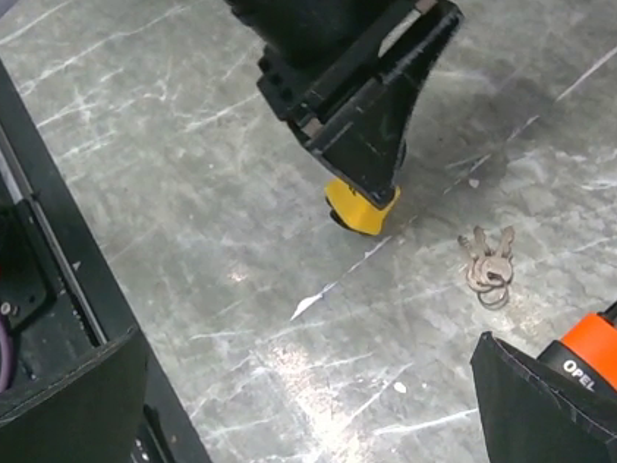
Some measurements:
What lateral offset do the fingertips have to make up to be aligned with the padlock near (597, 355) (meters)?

0.148 m to the right

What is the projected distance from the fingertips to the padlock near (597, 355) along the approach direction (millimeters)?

85 mm

